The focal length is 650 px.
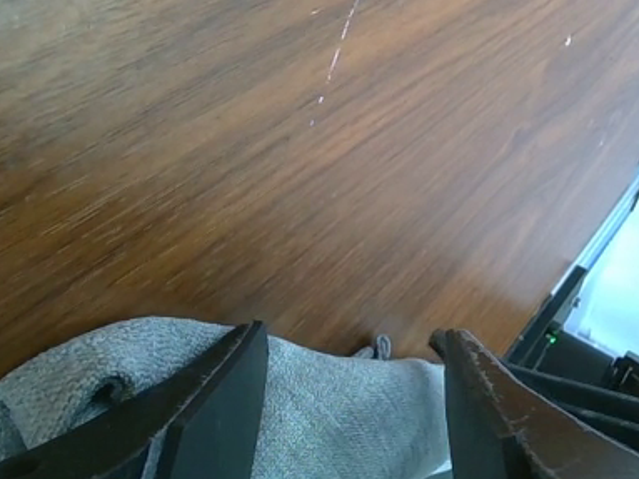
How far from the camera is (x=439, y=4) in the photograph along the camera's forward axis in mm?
159

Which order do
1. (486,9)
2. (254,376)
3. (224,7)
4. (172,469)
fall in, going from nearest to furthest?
(172,469) → (224,7) → (254,376) → (486,9)

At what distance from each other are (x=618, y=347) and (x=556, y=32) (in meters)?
0.729

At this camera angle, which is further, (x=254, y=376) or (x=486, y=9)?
(x=486, y=9)

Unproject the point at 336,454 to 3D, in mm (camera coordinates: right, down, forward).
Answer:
(4, 54, 165)

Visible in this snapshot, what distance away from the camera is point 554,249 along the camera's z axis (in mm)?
458

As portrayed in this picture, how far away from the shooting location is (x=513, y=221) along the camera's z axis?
319mm

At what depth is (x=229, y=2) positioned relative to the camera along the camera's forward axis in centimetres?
10.5

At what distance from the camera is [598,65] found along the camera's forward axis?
31.5 centimetres

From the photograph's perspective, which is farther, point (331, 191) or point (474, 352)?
point (331, 191)

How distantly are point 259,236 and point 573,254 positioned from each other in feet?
1.534

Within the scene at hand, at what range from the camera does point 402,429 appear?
189mm

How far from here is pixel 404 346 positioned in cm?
26.9

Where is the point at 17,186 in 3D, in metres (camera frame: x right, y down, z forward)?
(-0.040, -0.007, 0.092)

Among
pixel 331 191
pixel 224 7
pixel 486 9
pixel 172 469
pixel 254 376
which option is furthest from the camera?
pixel 486 9

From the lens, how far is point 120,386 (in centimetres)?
11.5

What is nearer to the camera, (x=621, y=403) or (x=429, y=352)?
(x=621, y=403)

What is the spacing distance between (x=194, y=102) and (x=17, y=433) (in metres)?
0.060

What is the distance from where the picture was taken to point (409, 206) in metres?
0.203

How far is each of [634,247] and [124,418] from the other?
788 millimetres

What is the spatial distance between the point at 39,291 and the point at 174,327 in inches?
1.21

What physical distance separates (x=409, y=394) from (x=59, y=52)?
14.3 cm

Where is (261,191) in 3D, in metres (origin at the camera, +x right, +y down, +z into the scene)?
(-0.012, -0.010, 0.136)
